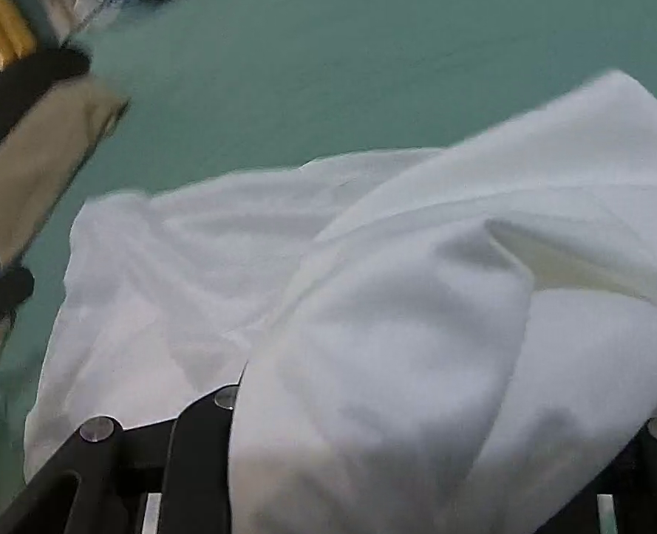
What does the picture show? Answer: A crumpled white cloth lies on a green surface at a black gripper, with tan and black items at the left edge.
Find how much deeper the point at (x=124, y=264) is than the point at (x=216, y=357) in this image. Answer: Around 0.052 m.
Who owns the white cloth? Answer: I can't tell from the photo who owns it.
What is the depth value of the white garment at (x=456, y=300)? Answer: Around 0.078 m.
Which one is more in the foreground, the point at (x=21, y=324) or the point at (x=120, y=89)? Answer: The point at (x=21, y=324).
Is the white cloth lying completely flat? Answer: No, it's bunched and folded.
